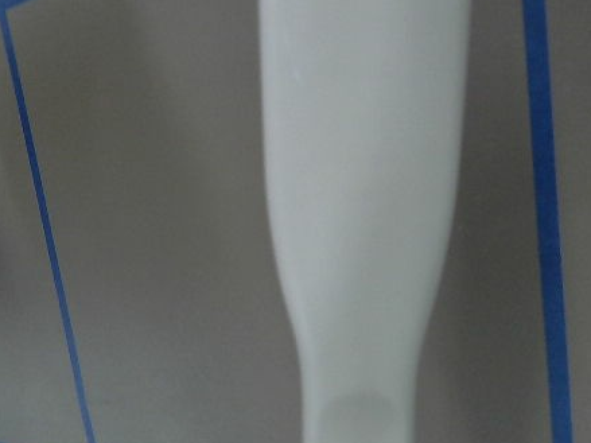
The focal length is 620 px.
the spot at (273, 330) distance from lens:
15.9 in
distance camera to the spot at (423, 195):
5.0 in
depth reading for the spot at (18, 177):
20.5 in
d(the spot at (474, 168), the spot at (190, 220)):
7.8 in
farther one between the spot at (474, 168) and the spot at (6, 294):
The spot at (6, 294)
